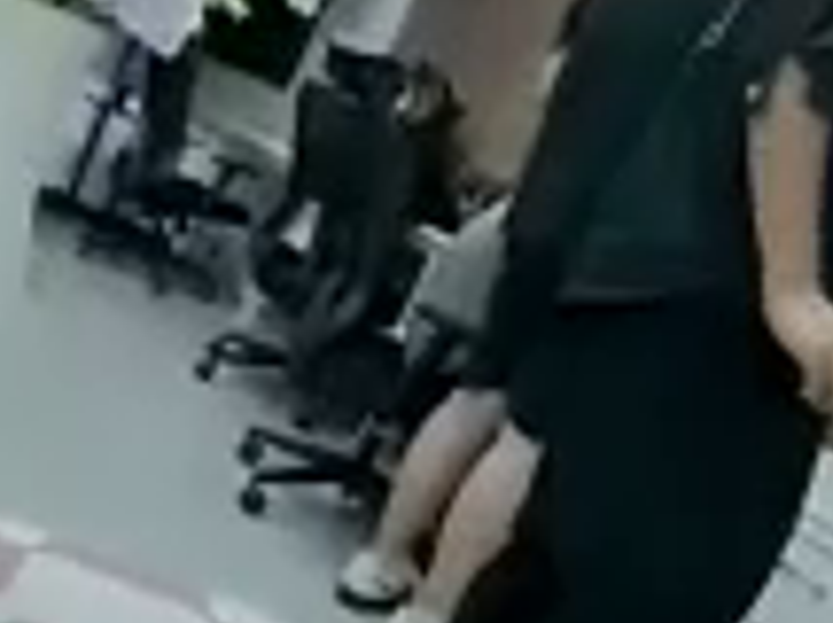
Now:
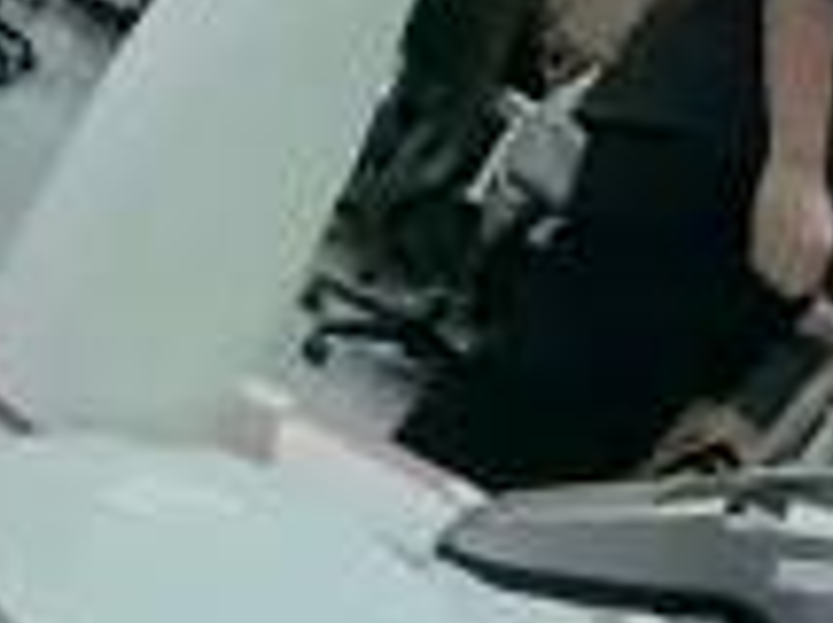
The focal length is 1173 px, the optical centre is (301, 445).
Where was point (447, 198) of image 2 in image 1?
[366, 337]
